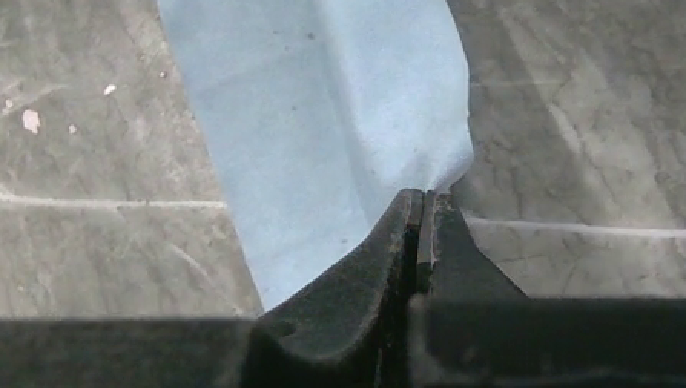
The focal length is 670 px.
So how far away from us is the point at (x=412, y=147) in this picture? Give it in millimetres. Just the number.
166
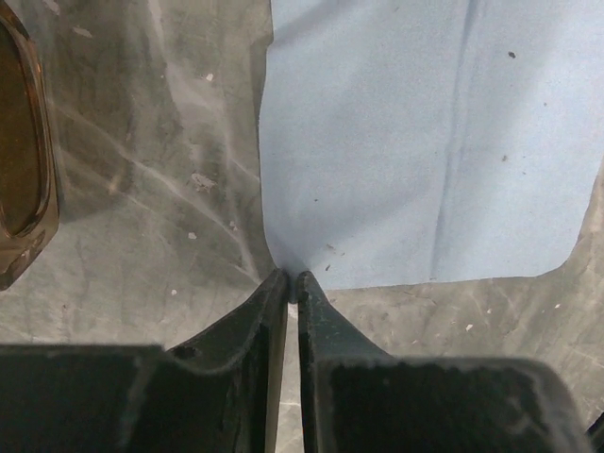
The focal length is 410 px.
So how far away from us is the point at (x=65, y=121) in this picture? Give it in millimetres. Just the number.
121
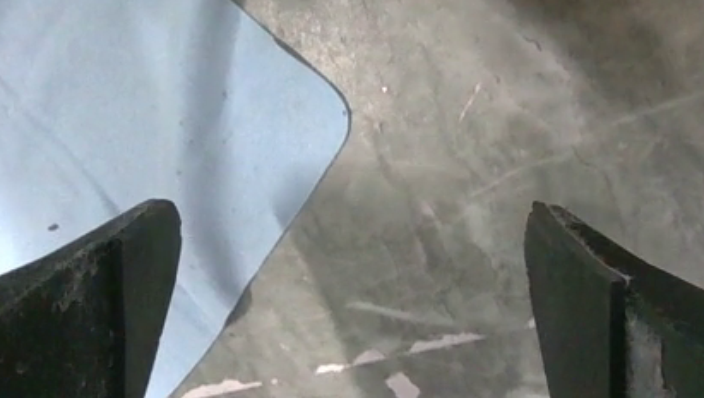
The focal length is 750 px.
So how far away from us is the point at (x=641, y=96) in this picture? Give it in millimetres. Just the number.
141
